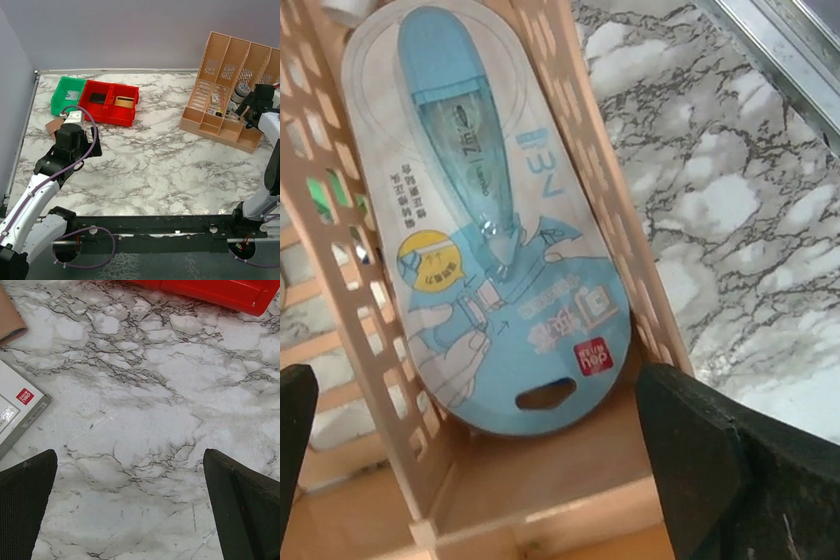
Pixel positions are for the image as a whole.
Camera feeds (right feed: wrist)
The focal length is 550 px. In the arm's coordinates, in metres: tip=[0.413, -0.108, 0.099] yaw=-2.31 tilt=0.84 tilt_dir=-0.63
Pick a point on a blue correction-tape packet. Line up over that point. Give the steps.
Blue correction-tape packet: pixel (487, 229)
Where the gripper would land: (495, 355)
Gap right in the image ≈ -0.004 m
Gap up in the image ≈ 0.044 m
Image right, in the arm's axes = (cos(yaw), sin(yaw)) = (cos(-2.31), sin(-2.31)) = (-0.674, -0.739)
Image up, in the arm's axes = (-sin(yaw), cos(yaw)) = (0.739, -0.674)
Move = gap right × image right + gap up × image up = -0.004 × (-0.674, -0.739) + 0.044 × (0.739, -0.674) = (0.035, -0.027) m
Target = tip + move = (0.413, -0.108) + (0.035, -0.027) = (0.448, -0.135) m
Length of the move = √(0.035² + (-0.027)²) = 0.044 m
Lined up before the move (within 0.02 m)? 0.044 ≥ 0.02, so no
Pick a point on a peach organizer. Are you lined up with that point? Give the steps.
Peach organizer: pixel (467, 506)
Where the gripper would land: (495, 355)
Gap right in the image ≈ -0.005 m
Gap up in the image ≈ -0.041 m
Image right, in the arm's axes = (cos(yaw), sin(yaw)) = (cos(-2.31), sin(-2.31)) = (-0.674, -0.739)
Image up, in the arm's axes = (-sin(yaw), cos(yaw)) = (0.739, -0.674)
Move = gap right × image right + gap up × image up = -0.005 × (-0.674, -0.739) + (-0.041) × (0.739, -0.674) = (-0.027, 0.031) m
Target = tip + move = (0.413, -0.108) + (-0.027, 0.031) = (0.386, -0.077) m
Length of the move = √((-0.027)² + 0.031²) = 0.041 m
Lined up (within 0.02 m)? 0.041 ≥ 0.02, so no
